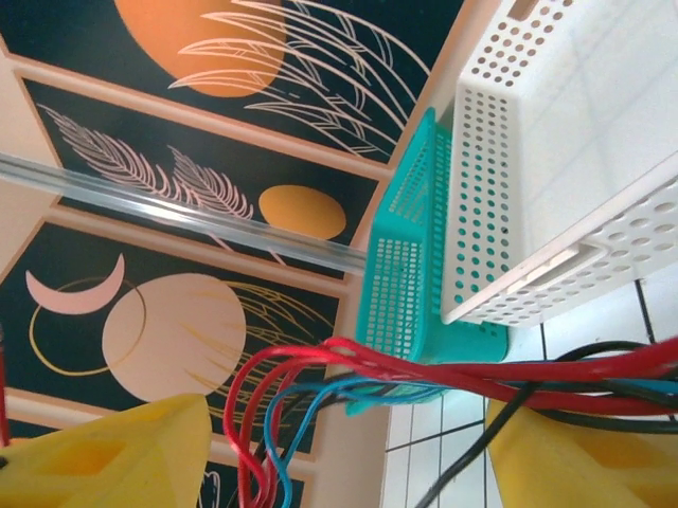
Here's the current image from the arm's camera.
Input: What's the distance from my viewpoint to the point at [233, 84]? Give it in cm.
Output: approximately 61.5 cm
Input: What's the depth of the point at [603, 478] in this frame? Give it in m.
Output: approximately 0.057 m
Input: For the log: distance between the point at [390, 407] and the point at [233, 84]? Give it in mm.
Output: approximately 572 mm
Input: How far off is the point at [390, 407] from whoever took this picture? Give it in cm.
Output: approximately 70.4 cm
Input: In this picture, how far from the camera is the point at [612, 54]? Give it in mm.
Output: approximately 357 mm
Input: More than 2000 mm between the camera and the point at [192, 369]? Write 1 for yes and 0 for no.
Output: 0
